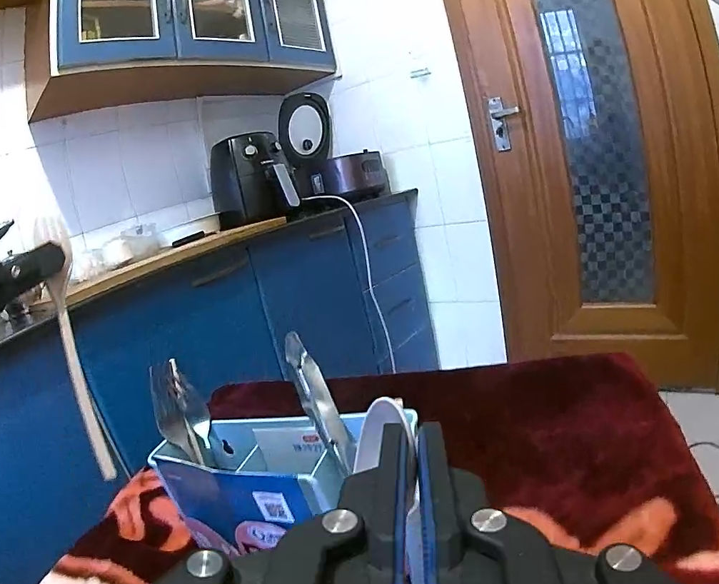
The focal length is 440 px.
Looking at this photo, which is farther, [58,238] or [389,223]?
[389,223]

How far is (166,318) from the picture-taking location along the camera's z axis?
82.8cm

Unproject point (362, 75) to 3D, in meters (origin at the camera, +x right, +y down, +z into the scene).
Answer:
(-0.007, -0.835, 1.545)

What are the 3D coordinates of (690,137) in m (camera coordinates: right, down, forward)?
(0.959, -0.489, 0.970)

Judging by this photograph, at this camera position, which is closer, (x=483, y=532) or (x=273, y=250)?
(x=483, y=532)

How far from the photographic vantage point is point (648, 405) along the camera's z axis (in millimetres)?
344

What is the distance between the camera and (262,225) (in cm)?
104.3

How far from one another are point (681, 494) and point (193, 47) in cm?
139.4

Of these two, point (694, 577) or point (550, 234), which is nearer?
point (694, 577)

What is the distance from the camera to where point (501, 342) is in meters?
1.582

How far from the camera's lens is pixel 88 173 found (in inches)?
44.03

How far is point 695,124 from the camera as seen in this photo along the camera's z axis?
944mm

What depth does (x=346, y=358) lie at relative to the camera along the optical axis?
1.291 m

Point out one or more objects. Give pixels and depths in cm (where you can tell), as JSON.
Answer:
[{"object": "wooden door", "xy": [592, 115], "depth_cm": 113.0}, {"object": "white plastic spoon", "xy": [373, 421]}, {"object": "knife", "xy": [318, 400], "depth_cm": 28.1}, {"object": "red floral blanket", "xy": [550, 436], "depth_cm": 35.9}, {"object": "blue utensil box", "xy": [243, 486], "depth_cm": 23.1}]

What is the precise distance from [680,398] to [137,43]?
198.7 centimetres

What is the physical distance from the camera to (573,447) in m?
0.332

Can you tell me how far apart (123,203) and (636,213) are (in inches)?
62.92

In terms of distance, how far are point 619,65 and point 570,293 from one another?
2.560ft
